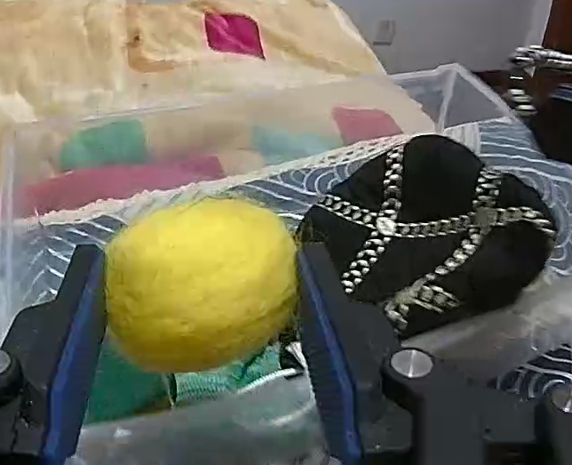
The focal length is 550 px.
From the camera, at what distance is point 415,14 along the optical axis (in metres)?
1.885

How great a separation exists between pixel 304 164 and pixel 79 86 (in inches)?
15.98

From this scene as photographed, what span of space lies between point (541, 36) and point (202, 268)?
2.547 meters

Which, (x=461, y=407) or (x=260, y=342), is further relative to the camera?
(x=260, y=342)

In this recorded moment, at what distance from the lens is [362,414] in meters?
0.080

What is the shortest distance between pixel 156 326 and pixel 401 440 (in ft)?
0.180

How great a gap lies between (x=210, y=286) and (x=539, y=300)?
0.130m

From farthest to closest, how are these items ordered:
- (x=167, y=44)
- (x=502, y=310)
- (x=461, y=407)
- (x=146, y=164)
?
1. (x=167, y=44)
2. (x=146, y=164)
3. (x=502, y=310)
4. (x=461, y=407)

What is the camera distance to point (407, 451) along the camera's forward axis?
0.073 meters

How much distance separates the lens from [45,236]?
27.4 centimetres

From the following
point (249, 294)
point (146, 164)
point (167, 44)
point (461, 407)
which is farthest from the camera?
point (167, 44)

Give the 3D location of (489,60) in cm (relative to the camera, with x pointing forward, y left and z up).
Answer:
(222.4, -92.6, 71.3)

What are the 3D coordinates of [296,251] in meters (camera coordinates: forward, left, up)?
(0.123, -0.002, -0.004)

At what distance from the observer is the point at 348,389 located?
84 millimetres

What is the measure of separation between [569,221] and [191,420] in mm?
201

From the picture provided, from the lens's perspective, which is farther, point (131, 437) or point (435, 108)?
point (435, 108)

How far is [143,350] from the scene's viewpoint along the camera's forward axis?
0.109 m

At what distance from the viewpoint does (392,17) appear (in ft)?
6.062

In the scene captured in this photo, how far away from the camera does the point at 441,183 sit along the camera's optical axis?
0.691ft

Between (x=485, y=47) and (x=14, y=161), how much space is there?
7.567ft

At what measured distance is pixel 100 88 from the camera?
23.97 inches

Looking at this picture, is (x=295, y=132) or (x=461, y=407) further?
(x=295, y=132)

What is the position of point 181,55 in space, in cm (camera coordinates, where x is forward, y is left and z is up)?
(66.6, 13.3, 22.6)
